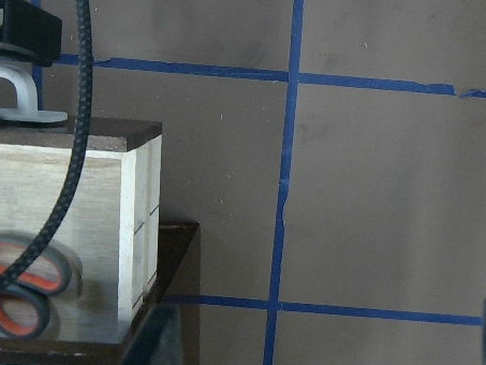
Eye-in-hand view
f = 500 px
**Need the left-right offset of the scissors wrt the fingertips. Measure in cm. Roughly is fine. Number only. Count right as positive.**
-22

**I need the approach-axis distance from the fingertips to the scissors. Measure in cm. Roughly is fine. Number only.**
20

**Up or down, and how much, to bring the fingers in line with the scissors in the wrist camera picture? Measure in cm. Roughly is fine. Number only. Count down as positive.**
+10

